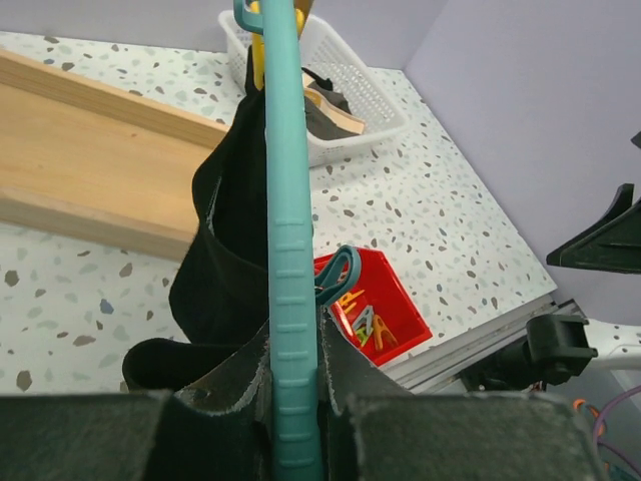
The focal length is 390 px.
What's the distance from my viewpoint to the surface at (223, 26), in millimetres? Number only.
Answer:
683
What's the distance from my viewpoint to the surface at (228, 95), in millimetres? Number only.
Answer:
747
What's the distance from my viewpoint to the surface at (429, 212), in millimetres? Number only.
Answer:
798
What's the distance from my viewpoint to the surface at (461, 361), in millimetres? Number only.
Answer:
631
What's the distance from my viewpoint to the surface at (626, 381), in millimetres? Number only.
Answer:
745
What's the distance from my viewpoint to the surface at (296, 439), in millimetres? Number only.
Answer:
83
